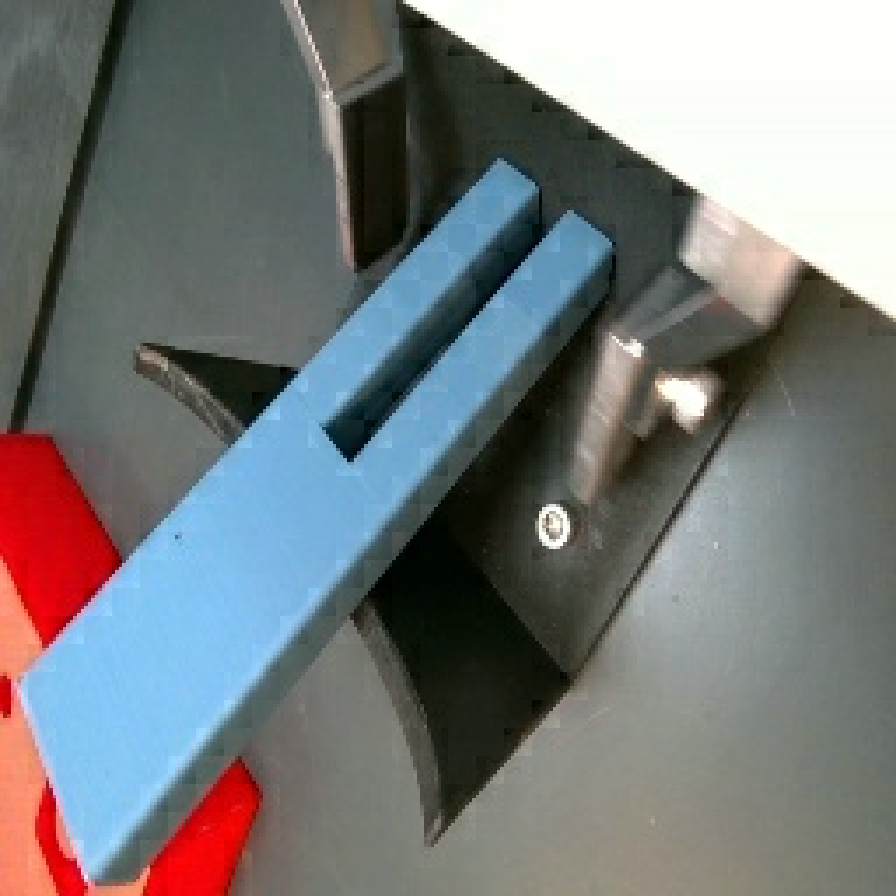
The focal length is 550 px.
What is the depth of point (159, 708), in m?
0.109
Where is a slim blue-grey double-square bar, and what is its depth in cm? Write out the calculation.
Pixel: (138, 708)
Edge pixels: (224, 455), (375, 580)
Size in the image = sqrt((375 - 224)**2 + (580 - 455)**2) = 196 px
Physical size ~ 4.2 cm
Distance = focal length * physical size / size in the image = 550 * 4.2 / 196 = 11.8 cm
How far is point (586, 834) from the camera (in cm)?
15.9
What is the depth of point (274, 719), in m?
0.229
